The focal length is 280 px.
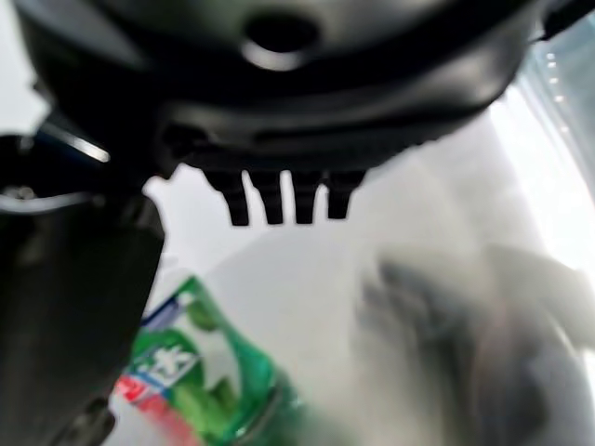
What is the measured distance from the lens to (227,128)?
0.056 metres

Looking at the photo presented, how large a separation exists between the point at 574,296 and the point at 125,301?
8.14 inches

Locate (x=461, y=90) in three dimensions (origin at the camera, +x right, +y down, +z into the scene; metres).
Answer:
(0.031, -0.026, 0.052)

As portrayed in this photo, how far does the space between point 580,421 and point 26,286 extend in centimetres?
20.2

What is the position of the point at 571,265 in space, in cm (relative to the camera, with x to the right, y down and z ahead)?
(15.3, 1.8, 15.6)

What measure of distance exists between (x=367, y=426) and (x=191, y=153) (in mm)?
178

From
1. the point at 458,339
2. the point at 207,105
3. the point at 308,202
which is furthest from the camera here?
the point at 458,339

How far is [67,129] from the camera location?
0.167 ft

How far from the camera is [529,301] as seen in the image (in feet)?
0.527

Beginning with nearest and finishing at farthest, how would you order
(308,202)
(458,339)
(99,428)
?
(99,428), (308,202), (458,339)

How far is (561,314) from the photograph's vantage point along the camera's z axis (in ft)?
0.488

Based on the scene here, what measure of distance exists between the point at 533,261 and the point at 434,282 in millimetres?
56

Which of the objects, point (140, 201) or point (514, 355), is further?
point (514, 355)

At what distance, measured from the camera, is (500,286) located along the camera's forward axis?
17.3cm

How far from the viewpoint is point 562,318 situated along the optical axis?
0.484 ft

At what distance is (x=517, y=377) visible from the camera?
144 mm

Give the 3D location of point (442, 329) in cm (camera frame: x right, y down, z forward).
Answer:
(9.2, 6.1, 17.6)

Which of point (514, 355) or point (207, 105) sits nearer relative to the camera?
point (207, 105)

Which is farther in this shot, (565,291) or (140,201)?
(565,291)

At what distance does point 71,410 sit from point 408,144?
0.311 feet

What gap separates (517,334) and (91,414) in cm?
19.3

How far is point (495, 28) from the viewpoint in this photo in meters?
0.044

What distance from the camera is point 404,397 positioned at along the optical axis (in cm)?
16.5
